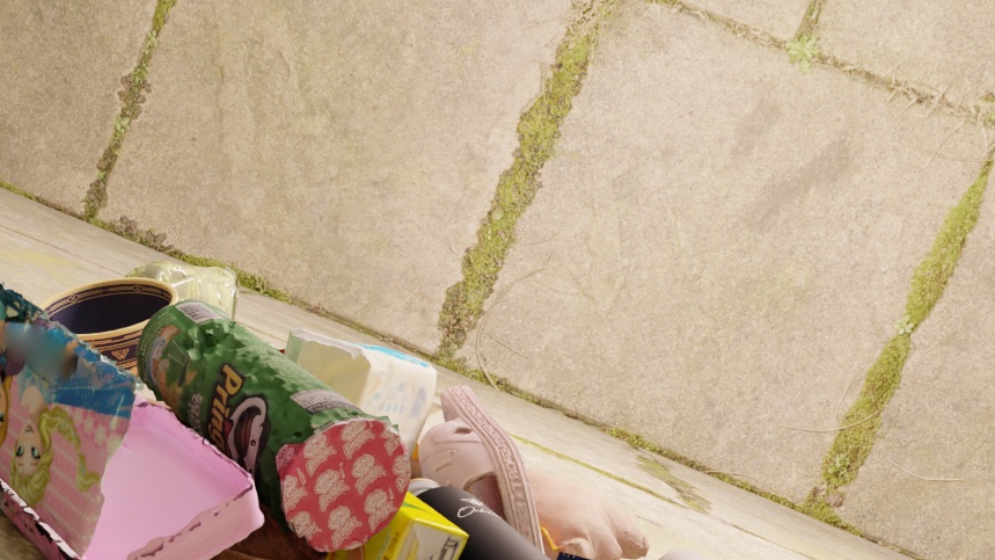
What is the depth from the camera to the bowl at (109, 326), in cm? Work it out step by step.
Opposite edges: (44, 308), (136, 359)
Actual span across the view ≈ 8.3 cm
Span in pixels = √((136 - 44)² + (359 - 308)²) = 105 px
Focal length ≈ 1060 px
Depth = focal length · actual span / span in pixels = 1060 · 8.3 / 105 = 83.8 cm
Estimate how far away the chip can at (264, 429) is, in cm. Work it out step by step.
Opposite edges: (142, 330), (394, 516)
Actual span across the view ≈ 17.5 cm
Span in pixels = √((394 - 142)² + (516 - 330)²) = 313 px
Depth = focal length · actual span / span in pixels = 1060 · 17.5 / 313 = 59.3 cm
